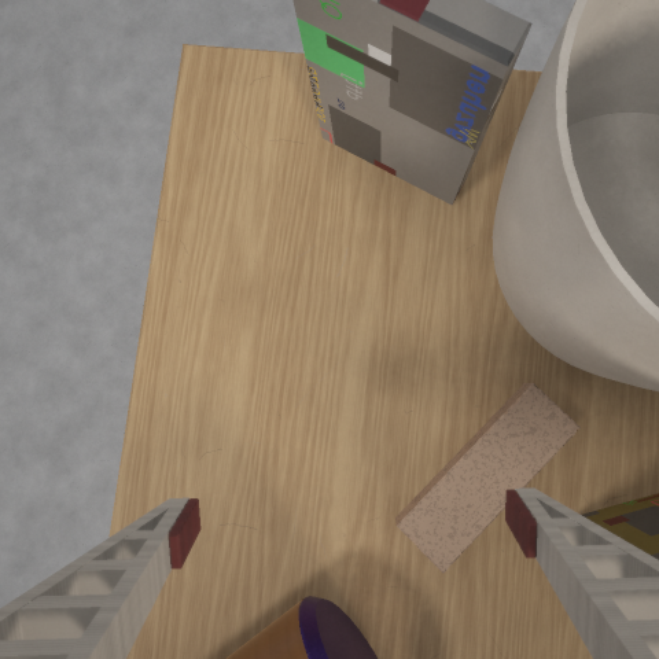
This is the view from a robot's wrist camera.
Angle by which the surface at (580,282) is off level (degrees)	88
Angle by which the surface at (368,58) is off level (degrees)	90
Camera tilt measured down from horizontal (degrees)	82
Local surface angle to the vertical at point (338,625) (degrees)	0
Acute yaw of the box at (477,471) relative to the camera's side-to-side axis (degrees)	45
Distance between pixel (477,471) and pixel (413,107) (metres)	0.146
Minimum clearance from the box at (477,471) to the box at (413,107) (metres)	0.089
